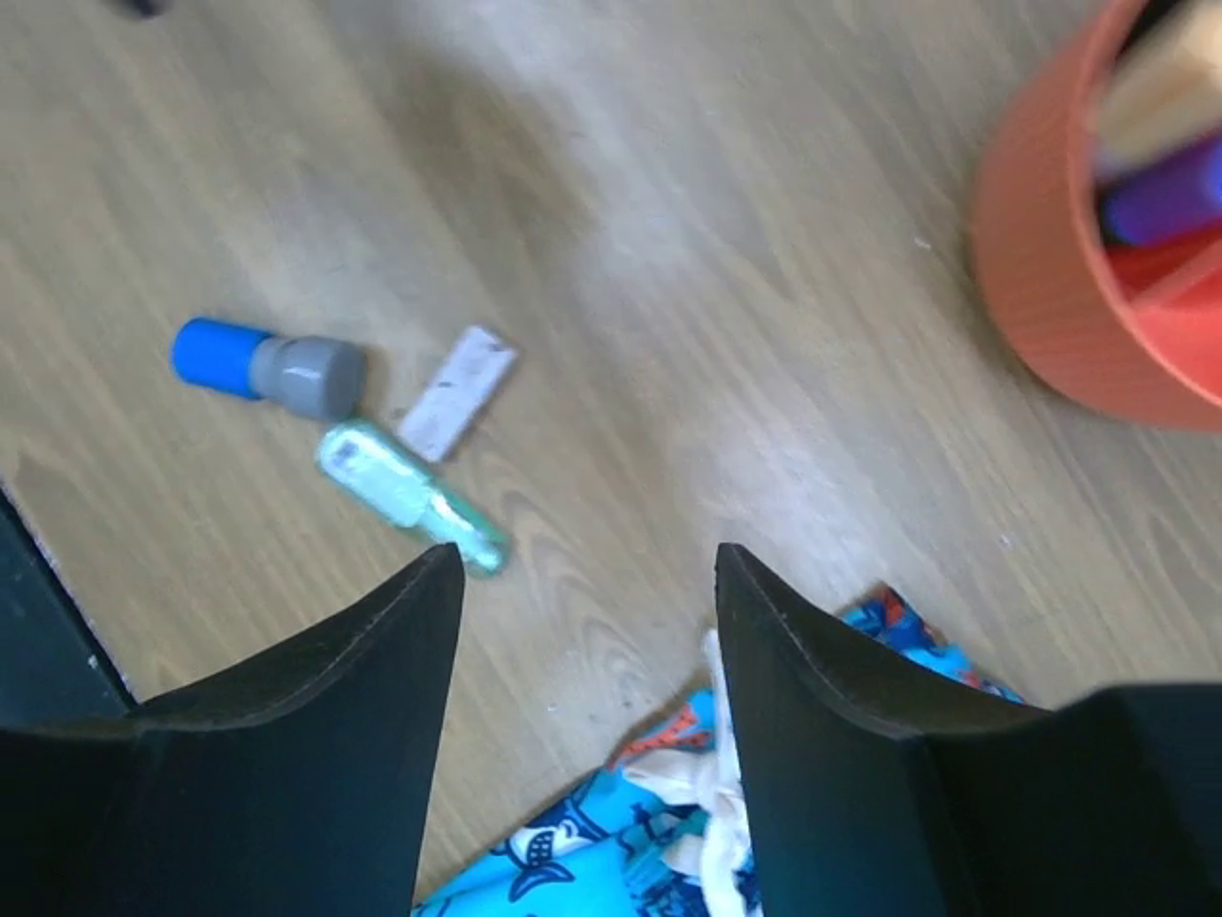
How wide is the green marker at x=358, y=457 from the gripper's point of view?
Answer: 2.4 centimetres
How wide is the small white eraser at x=482, y=358 from the gripper's point of view?
Answer: 2.2 centimetres
Let me know the length of the green marker at x=358, y=457.
Answer: 8.6 centimetres
As seen in the photo, which lies farther from the camera: the orange pot at x=1138, y=358 or the green marker at x=358, y=457?
Answer: the green marker
How long do you think the small white eraser at x=482, y=358 is?
Answer: 5.5 centimetres
